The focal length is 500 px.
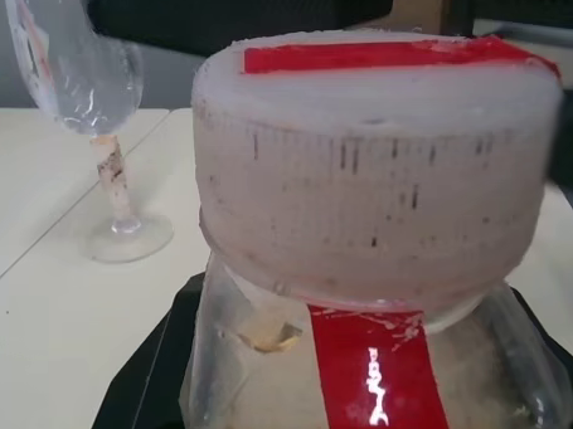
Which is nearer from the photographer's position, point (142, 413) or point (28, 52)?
point (142, 413)

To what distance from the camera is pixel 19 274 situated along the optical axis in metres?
0.36

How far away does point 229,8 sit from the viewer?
0.09 metres

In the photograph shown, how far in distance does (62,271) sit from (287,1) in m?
0.32

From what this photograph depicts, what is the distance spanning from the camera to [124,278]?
1.133 ft

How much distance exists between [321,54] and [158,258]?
32.0cm

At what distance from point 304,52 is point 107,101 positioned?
279 millimetres

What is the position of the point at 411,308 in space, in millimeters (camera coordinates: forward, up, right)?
(59, -11, 15)

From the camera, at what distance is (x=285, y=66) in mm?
63

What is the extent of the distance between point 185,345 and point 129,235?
0.34m

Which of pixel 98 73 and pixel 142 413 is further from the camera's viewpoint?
pixel 98 73

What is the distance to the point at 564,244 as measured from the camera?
351 mm

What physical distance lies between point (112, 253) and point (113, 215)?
0.110ft

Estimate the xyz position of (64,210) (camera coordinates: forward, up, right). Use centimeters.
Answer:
(43.8, 0.3, -19.4)

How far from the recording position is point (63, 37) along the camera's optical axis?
289mm

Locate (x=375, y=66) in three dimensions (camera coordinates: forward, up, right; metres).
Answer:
(0.063, 0.019, 0.011)

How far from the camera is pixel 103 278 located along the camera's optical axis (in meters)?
0.35

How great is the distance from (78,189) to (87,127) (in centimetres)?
17.0

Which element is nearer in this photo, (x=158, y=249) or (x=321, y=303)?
(x=321, y=303)

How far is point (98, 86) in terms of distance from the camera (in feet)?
1.02

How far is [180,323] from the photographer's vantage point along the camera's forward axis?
7.0cm
